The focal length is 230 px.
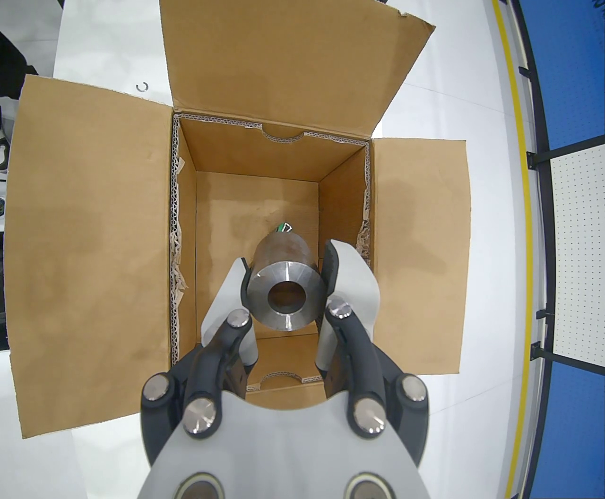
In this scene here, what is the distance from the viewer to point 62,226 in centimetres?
18.2

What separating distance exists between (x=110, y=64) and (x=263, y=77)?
32.7 cm

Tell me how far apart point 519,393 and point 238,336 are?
253.1 cm

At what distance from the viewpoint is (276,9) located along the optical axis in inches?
6.48

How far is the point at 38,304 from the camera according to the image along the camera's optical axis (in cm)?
17.4

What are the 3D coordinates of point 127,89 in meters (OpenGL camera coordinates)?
(-0.261, 0.259, -0.349)

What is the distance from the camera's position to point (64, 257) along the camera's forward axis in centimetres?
18.2

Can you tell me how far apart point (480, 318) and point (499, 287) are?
0.288m

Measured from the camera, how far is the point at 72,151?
0.607 ft

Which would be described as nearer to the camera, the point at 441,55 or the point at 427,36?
the point at 427,36

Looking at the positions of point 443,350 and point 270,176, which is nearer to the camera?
point 443,350

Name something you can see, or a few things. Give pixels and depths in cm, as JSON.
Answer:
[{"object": "steel cylinder", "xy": [280, 258], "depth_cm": 10.3}, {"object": "open box", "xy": [89, 246], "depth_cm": 19.1}]

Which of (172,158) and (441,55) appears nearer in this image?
(172,158)

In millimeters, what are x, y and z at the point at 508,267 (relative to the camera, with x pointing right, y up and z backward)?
(1585, -121, -1562)

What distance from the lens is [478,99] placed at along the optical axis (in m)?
1.514

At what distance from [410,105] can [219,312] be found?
172.6 cm

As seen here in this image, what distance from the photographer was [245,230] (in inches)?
15.59

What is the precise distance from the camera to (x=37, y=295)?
0.173 m
